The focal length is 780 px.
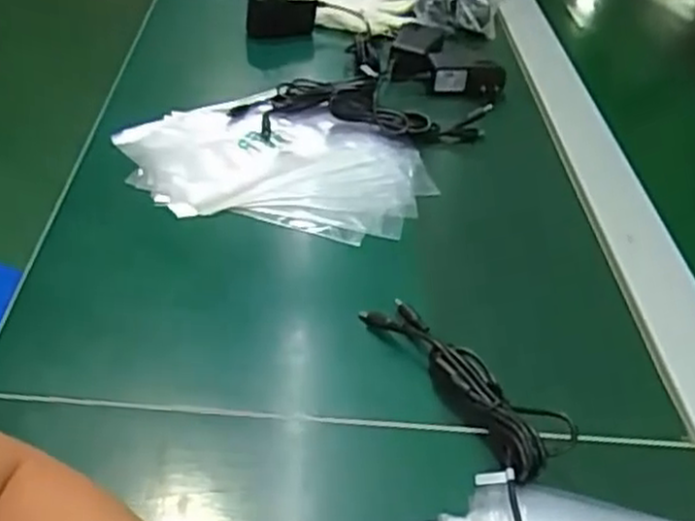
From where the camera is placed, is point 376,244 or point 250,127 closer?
point 376,244

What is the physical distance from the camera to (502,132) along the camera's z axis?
2.262ft

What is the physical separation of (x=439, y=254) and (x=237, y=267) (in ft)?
0.47

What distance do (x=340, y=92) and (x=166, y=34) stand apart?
40.5 centimetres

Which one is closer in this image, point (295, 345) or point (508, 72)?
point (295, 345)

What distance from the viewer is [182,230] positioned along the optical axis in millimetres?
550

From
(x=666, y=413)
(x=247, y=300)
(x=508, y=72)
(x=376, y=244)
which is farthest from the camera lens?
(x=508, y=72)

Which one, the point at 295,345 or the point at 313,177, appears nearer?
the point at 295,345

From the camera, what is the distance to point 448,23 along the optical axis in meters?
0.85

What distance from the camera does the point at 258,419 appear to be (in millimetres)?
425

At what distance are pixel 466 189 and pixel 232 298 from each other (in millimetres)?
226

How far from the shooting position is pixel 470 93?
743 mm

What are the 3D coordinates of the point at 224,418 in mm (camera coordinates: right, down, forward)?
(-68, 87, 426)

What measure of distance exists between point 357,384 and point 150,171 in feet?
0.79

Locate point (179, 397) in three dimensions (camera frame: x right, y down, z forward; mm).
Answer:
(-95, 77, 432)

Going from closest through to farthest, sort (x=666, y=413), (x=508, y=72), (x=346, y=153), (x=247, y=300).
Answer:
1. (x=666, y=413)
2. (x=247, y=300)
3. (x=346, y=153)
4. (x=508, y=72)

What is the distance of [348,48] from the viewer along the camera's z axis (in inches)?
30.72

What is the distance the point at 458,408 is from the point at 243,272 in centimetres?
17.5

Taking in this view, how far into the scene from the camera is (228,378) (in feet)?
1.51

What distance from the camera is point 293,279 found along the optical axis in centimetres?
52.1

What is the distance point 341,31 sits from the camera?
827 millimetres

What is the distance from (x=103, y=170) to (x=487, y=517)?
378mm

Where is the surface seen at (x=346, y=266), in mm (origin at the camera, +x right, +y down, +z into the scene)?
(-2, 4, 541)
